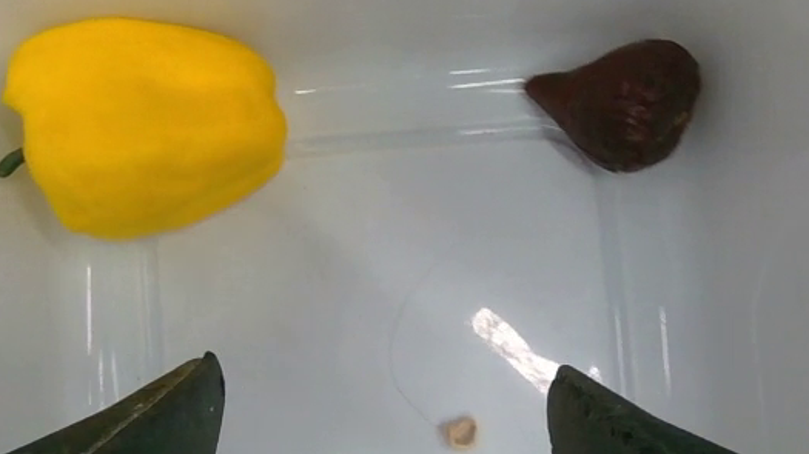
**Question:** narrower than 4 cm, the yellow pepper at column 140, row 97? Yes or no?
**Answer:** no

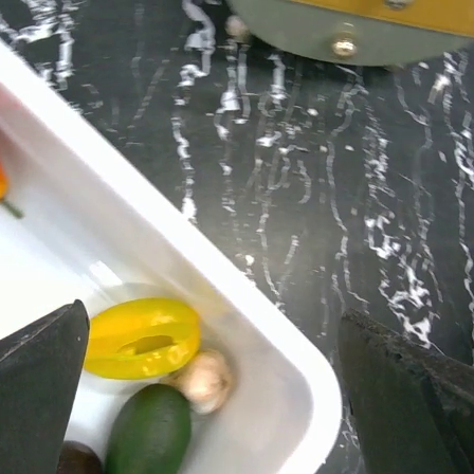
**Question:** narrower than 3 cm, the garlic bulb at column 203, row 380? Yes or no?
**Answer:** no

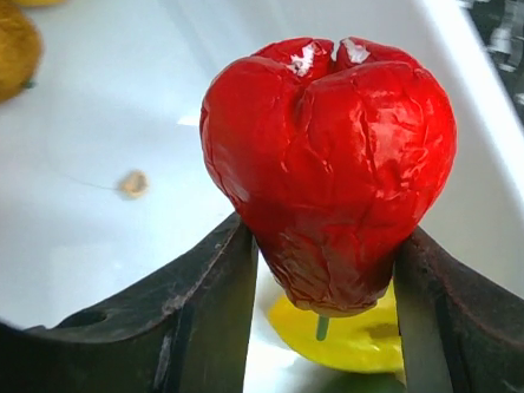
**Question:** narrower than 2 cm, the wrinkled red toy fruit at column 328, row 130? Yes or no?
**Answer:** no

